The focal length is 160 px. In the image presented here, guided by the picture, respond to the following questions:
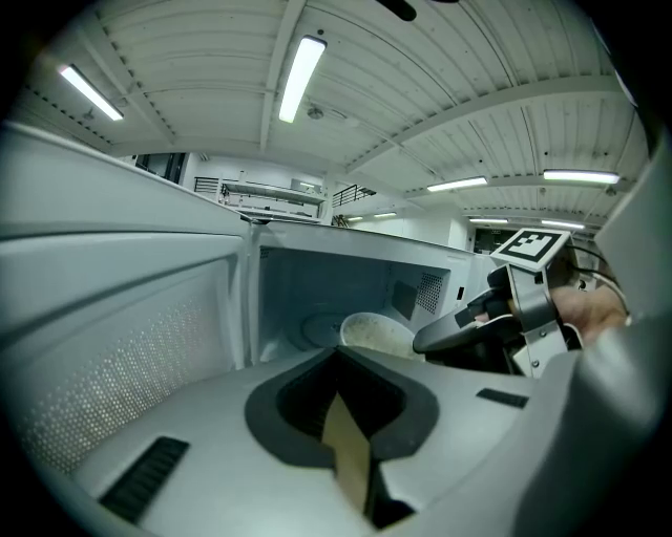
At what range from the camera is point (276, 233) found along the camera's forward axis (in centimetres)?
19.3

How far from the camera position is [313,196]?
2814 millimetres

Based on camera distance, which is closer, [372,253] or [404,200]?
[372,253]

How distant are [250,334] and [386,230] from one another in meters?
5.300

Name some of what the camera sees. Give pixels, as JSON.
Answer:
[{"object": "bowl", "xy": [377, 334]}]

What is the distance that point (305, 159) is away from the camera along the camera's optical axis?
9.652 ft

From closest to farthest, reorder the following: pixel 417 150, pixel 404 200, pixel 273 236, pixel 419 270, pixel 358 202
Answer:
pixel 273 236, pixel 419 270, pixel 417 150, pixel 404 200, pixel 358 202

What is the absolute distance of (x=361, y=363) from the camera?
0.078 metres

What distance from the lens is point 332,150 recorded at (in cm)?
275.0

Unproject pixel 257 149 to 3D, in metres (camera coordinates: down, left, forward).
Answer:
(-2.383, 1.545, 2.537)

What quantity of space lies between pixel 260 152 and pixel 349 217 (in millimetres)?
3348

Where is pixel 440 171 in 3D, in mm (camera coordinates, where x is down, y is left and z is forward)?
(-2102, -2264, 2738)

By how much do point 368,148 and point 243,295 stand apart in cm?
337.8

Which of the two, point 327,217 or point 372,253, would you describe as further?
point 327,217

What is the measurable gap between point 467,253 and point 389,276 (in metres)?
0.253

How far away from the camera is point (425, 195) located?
3.839 m

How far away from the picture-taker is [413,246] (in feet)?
0.675

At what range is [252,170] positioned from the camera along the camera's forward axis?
3.788 meters
